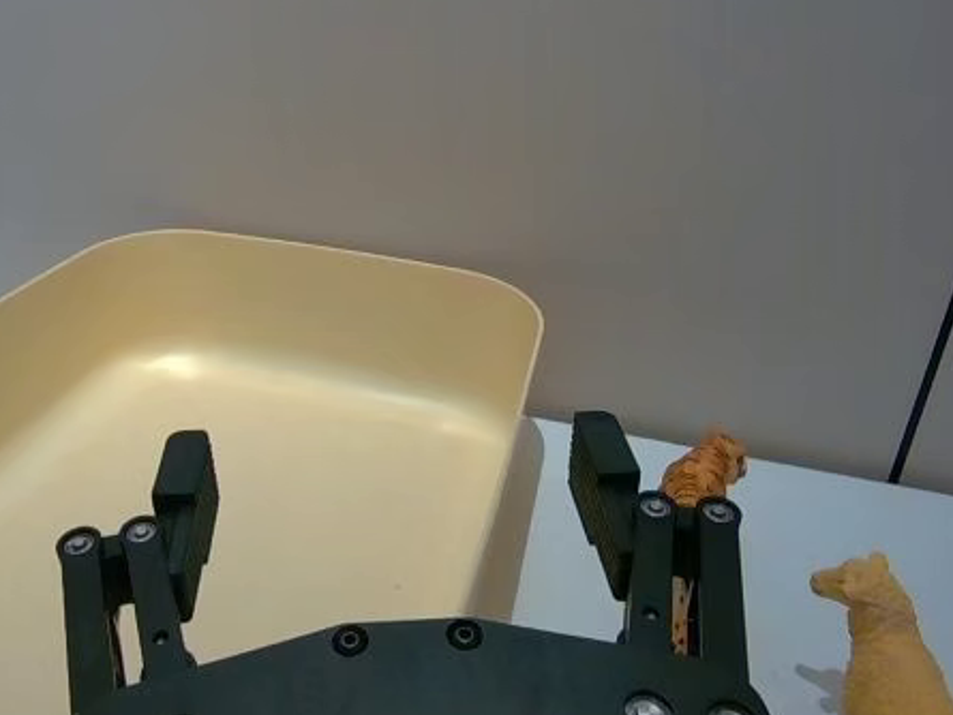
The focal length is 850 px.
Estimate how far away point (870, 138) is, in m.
0.37
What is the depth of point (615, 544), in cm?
15.2
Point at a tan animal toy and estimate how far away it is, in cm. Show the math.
Location: (894, 686)
Opposite edges: (839, 700), (939, 662)
Span in the image = sqrt((939 - 839)^2 + (700 - 662)^2) = 107 px
Actual span: about 3.1 cm
Distance = focal length * actual span / span in the image = 850 * 3.1 / 107 = 24.6 cm
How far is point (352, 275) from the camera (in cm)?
45.4
